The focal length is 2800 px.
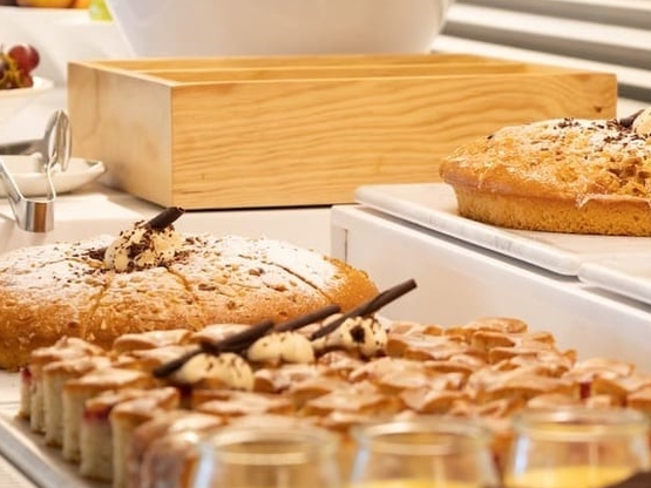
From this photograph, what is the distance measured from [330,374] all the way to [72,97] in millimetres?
2092

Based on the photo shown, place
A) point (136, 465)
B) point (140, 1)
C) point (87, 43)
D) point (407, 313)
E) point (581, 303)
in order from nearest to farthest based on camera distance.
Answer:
1. point (136, 465)
2. point (581, 303)
3. point (407, 313)
4. point (140, 1)
5. point (87, 43)

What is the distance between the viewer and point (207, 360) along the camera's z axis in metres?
2.47

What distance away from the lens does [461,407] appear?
233cm

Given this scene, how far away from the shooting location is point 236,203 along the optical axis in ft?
13.2

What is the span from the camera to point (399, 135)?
4130mm

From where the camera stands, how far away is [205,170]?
399cm

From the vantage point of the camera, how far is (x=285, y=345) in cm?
259

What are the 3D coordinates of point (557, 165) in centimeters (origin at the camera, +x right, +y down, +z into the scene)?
(27, -9, 326)

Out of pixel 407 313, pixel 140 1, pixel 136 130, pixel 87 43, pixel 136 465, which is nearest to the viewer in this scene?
pixel 136 465

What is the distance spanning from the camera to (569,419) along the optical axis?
1923 mm

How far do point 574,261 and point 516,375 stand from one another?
21.6 inches

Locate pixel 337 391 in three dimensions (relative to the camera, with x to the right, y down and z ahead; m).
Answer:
(0.01, 0.13, 2.38)

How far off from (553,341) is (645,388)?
0.36 metres

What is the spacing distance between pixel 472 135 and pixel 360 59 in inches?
23.1

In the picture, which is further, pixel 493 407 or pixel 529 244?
pixel 529 244

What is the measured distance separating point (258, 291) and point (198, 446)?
47.5 inches

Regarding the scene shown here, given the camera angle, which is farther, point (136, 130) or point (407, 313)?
point (136, 130)

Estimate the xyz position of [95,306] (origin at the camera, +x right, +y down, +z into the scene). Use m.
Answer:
(-0.25, 0.07, 3.07)

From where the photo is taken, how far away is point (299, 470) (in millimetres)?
1835

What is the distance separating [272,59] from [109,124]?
45cm

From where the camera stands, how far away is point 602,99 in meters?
4.29

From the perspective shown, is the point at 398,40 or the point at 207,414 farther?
the point at 398,40
